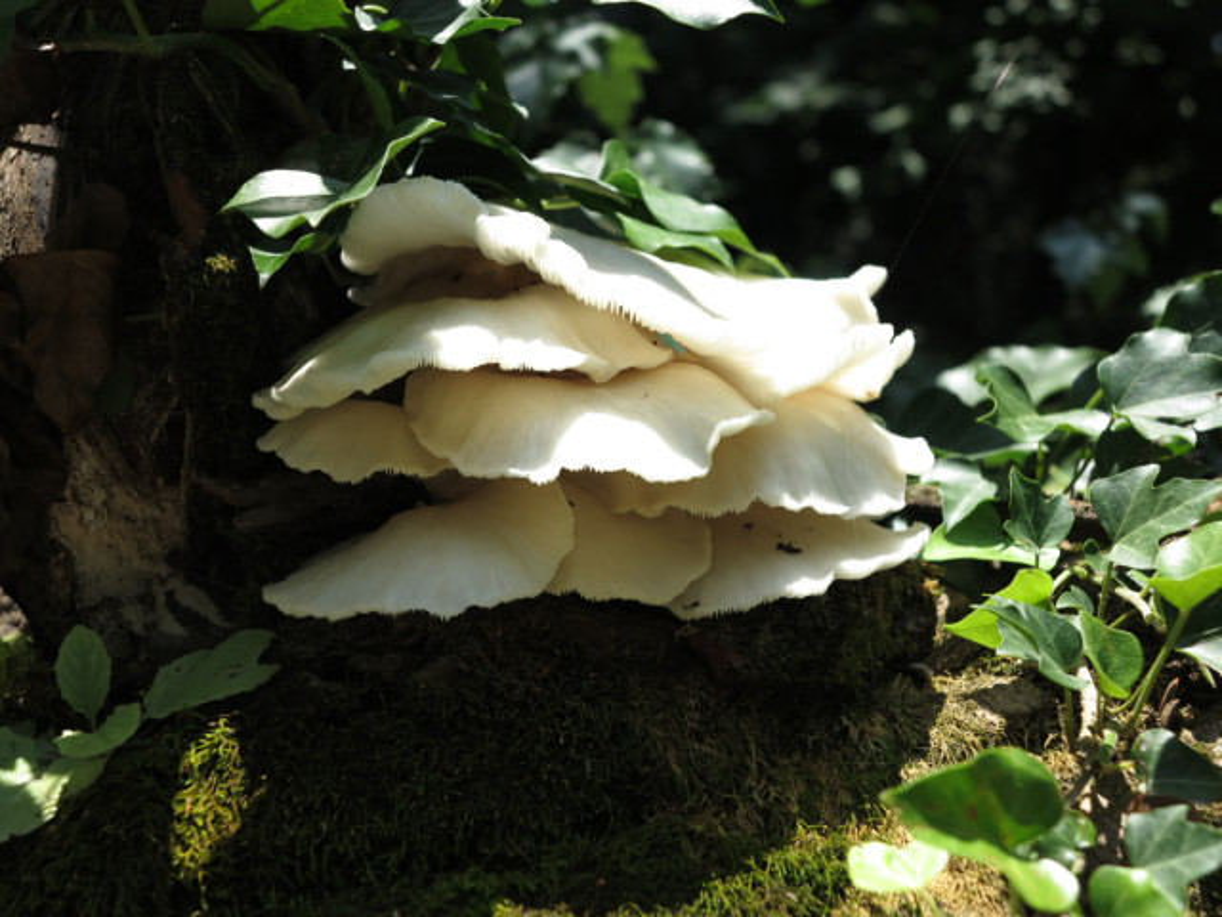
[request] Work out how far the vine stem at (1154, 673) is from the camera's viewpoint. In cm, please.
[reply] About 35.4 centimeters
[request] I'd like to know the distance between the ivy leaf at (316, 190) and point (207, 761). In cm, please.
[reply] About 15.5 centimeters
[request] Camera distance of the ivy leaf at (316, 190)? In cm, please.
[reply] About 36.7 centimeters
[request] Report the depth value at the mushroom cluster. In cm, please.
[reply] About 35.7 centimeters
